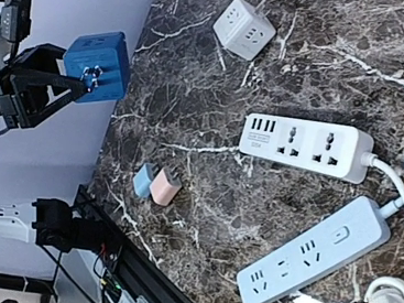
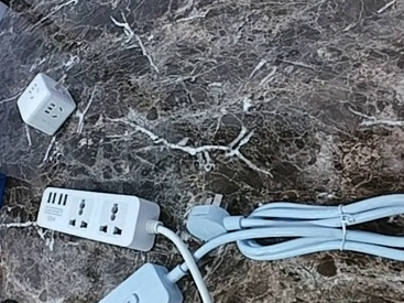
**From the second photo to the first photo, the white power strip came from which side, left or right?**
left

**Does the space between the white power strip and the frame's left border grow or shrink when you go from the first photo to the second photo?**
shrink

